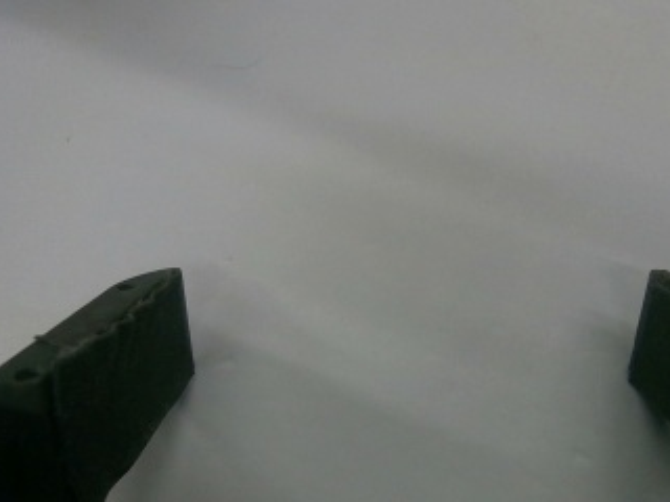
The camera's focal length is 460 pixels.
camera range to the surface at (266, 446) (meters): 0.092
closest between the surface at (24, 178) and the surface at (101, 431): surface at (101, 431)
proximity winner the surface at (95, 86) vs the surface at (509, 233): surface at (509, 233)
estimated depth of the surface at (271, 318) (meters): 0.103
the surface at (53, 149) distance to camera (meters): 0.129
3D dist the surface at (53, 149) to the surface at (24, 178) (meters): 0.011
